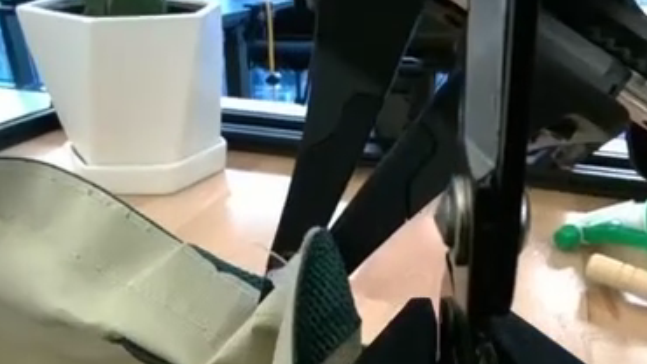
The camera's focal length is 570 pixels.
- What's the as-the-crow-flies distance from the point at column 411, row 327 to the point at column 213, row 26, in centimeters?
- 42 centimeters
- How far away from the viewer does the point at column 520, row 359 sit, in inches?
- 3 inches
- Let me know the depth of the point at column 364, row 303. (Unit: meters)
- 0.33 meters
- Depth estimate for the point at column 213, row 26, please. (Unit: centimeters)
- 47 centimeters
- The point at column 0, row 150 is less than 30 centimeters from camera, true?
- No
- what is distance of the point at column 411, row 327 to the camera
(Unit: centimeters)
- 9 centimeters
